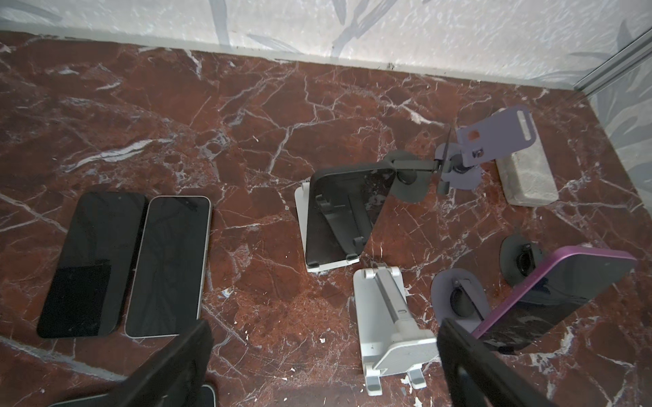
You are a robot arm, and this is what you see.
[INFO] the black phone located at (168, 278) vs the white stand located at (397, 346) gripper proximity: white stand
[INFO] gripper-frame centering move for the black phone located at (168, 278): left by 17.4 cm, down by 9.9 cm
